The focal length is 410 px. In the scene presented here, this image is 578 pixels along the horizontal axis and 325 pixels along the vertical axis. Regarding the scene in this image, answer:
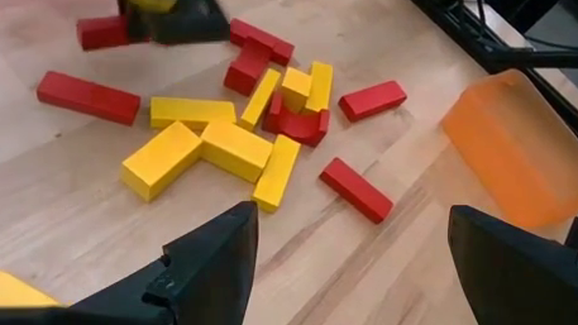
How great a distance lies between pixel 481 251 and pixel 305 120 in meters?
0.343

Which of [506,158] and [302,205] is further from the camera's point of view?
[506,158]

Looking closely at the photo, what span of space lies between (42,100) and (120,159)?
0.265ft

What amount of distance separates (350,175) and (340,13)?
0.869 feet

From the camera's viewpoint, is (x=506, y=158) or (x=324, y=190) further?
(x=506, y=158)

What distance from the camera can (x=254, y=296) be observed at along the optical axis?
331 millimetres

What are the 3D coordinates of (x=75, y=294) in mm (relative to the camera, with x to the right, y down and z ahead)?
(-146, 90, 291)

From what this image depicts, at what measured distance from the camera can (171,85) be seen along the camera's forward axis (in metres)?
0.403

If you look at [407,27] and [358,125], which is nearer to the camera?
[358,125]

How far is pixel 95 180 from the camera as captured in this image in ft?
1.096

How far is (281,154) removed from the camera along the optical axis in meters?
0.387

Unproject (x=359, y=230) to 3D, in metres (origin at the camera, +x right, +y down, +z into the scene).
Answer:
(0.069, 0.066, 0.394)

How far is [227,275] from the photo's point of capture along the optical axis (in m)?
0.083

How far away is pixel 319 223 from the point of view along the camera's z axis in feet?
1.258

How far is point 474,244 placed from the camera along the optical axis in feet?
0.291

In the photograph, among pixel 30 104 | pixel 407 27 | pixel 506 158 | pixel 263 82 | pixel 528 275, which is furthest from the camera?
pixel 407 27

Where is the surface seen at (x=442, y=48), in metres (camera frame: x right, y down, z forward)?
(0.231, -0.172, 0.600)

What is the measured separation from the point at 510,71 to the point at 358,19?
21.3 cm

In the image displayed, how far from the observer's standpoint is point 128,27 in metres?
0.355

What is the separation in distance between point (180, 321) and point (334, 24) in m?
0.524

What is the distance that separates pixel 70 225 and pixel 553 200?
18.13 inches

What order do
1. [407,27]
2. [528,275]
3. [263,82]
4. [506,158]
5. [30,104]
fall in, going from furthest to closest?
1. [407,27]
2. [506,158]
3. [263,82]
4. [30,104]
5. [528,275]

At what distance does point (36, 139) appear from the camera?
1.095ft
